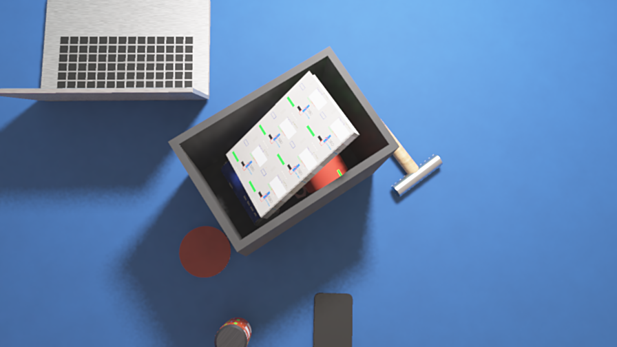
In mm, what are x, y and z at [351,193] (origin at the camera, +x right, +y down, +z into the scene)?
(85, 40, 996)

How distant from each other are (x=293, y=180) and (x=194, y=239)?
295 mm

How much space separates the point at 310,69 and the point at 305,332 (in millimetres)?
482

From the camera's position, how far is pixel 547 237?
3.292ft

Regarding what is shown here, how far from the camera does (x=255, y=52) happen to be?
3.416 ft

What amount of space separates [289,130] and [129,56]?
0.431 metres

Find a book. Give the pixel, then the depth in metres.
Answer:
(290, 144), 0.781 metres

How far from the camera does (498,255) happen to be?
0.991 metres

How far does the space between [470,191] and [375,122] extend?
12.98 inches

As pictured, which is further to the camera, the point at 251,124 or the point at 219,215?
the point at 251,124

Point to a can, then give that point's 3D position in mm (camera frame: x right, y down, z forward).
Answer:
(233, 333), at (-120, 257, 805)

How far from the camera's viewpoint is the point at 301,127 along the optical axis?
0.776 meters

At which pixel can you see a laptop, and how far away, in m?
(124,51), 1.011 m

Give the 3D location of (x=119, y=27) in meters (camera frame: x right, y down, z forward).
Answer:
(-0.384, -0.296, 1.021)

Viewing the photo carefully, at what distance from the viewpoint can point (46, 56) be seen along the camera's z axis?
1.000 metres

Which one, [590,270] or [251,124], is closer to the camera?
[251,124]

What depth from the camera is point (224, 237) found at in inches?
37.84

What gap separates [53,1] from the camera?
1.023m

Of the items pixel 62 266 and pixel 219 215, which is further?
pixel 62 266

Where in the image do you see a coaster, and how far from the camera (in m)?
[204,251], 0.954 m

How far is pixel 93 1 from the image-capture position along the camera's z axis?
102.9 centimetres
